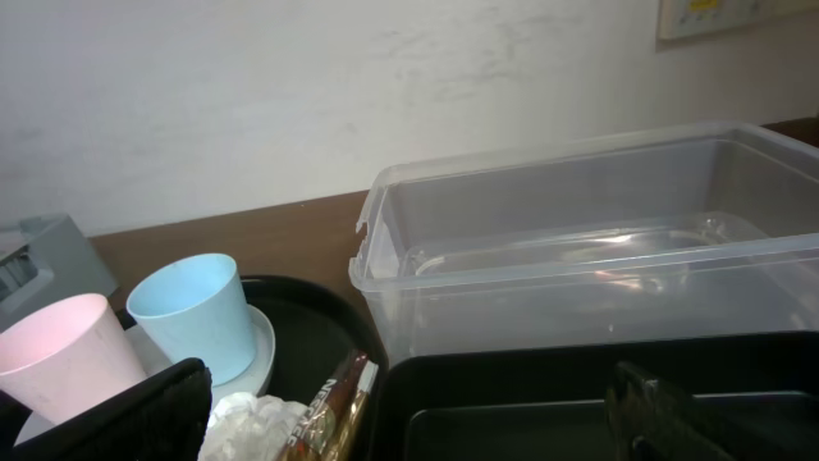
- If you cut the photo in half but wanted to keep the pink cup @ (69, 363), which half would you throw away, right or left? Return JSON.
- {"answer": "right"}
- Sliding the pink cup @ (69, 363) straight sideways out of the frame, which way is the longer trip, right or left? Return JSON.
- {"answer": "right"}
